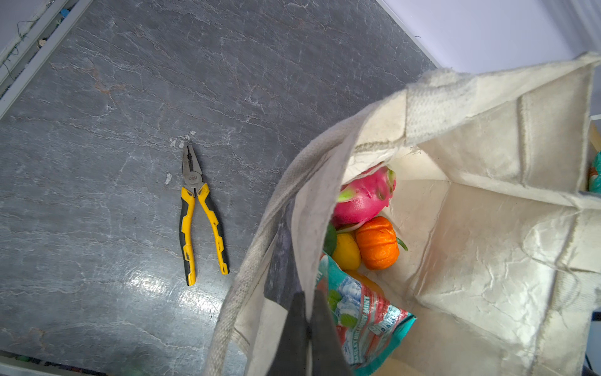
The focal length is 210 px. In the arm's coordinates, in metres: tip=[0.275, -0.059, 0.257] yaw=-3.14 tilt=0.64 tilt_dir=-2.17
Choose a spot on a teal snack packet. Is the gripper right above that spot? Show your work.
Teal snack packet: at (364, 319)
Going straight down, the gripper lands at: (302, 307)
Error right in the picture: about 0.096 m
Error up in the picture: about -0.061 m
Picture right, in the arm's axes = (cos(yaw), sin(yaw)) = (cos(-3.14), sin(-3.14)) = (-1.000, -0.002)
Picture up, in the arm's axes = (-sin(yaw), cos(yaw)) = (0.002, -1.000)
Move = error right * picture right + error up * picture up = 0.096 * (-1.000, -0.002) + (-0.061) * (0.002, -1.000) = (-0.096, 0.061) m
Target = tip + move = (0.275, -0.059) + (-0.096, 0.061) = (0.179, 0.002) m
Distance to move = sqrt((-0.096)^2 + 0.061^2) = 0.114 m
Lined up (within 0.02 m)? 0.114 >= 0.02, so no
